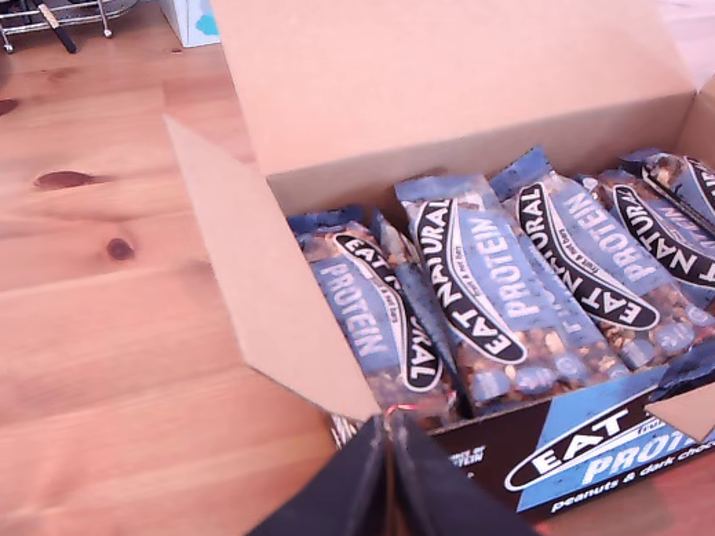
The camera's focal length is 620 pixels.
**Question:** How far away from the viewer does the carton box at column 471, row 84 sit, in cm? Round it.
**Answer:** Its depth is about 30cm.

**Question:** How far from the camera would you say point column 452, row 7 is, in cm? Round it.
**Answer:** Point column 452, row 7 sits about 31cm away.

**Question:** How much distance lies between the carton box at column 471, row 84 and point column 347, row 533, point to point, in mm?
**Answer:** It comes to 252mm.

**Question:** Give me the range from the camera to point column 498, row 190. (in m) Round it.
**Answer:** Maybe 0.31m.

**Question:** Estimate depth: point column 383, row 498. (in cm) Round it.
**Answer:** It's roughly 12cm from the lens.

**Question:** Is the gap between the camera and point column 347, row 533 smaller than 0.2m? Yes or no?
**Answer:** yes

